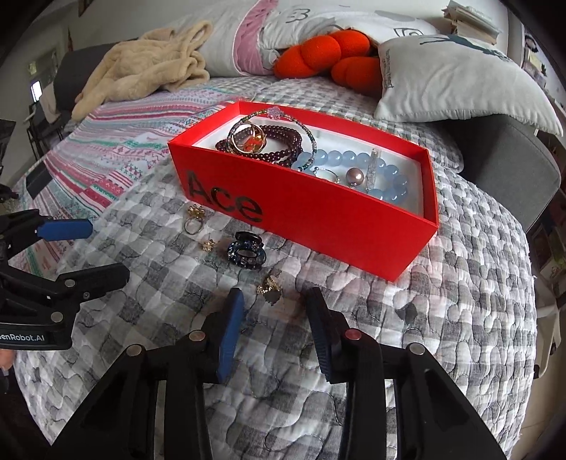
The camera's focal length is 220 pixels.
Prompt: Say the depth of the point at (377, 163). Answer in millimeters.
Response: 136

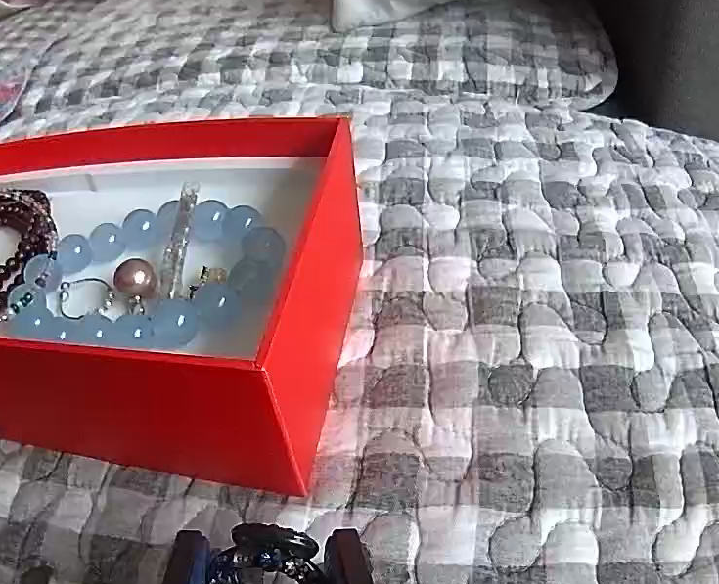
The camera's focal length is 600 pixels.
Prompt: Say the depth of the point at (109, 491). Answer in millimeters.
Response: 156

